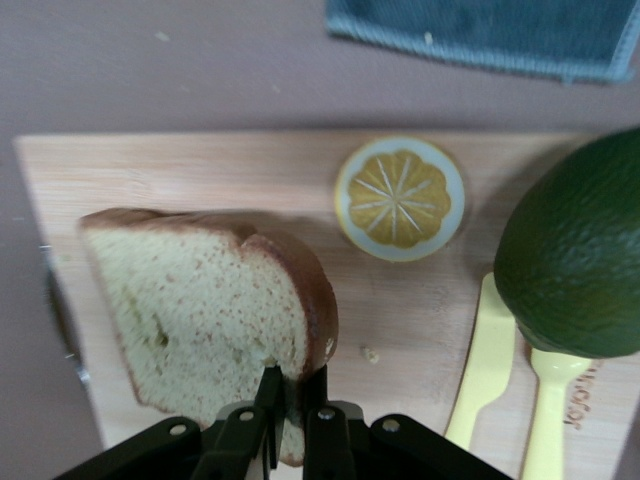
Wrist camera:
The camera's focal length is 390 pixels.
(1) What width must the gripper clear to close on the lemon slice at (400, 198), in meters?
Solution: The width across the lemon slice at (400, 198) works out to 0.059 m.
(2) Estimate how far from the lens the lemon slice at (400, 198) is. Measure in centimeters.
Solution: Measured from the camera, the lemon slice at (400, 198) is 17.7 cm away.
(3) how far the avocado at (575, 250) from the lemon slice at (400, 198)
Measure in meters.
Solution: Measured point to point, the avocado at (575, 250) and the lemon slice at (400, 198) are 0.076 m apart.
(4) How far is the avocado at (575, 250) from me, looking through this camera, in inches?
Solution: The avocado at (575, 250) appears at a camera distance of 4.7 in.
